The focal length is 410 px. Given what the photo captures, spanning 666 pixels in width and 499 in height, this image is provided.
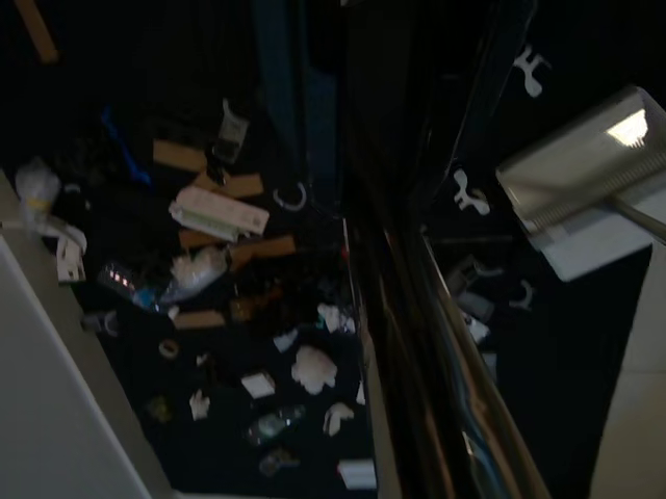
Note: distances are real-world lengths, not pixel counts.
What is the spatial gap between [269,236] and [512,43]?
724 millimetres

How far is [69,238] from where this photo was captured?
82.3 cm

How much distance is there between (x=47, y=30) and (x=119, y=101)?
14.0cm

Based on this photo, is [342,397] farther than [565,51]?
Yes

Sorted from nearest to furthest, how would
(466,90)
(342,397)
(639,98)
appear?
(466,90) < (639,98) < (342,397)

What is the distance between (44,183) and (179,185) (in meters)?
0.25

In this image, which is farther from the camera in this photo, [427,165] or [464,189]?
[464,189]

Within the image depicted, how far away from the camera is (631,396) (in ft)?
2.69

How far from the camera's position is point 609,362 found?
791 millimetres

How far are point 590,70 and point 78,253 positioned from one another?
95.1 centimetres

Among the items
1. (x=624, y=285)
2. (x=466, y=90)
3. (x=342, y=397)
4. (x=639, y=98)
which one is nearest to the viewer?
(x=466, y=90)

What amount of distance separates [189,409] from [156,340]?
0.726 feet

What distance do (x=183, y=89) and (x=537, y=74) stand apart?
541 mm

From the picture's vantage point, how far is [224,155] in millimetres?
700

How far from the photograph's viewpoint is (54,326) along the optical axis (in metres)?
0.87

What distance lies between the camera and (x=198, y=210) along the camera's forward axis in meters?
0.73

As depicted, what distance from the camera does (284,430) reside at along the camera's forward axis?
3.375ft

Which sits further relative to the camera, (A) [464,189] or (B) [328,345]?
(B) [328,345]

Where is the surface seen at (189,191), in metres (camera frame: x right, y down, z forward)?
(-0.247, -0.114, 0.730)

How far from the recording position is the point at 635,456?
0.89 metres

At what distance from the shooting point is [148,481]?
3.700ft

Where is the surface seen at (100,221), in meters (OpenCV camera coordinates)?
(-0.451, -0.068, 0.812)

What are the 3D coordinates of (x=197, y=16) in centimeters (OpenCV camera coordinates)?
(-19.8, -36.0, 61.6)
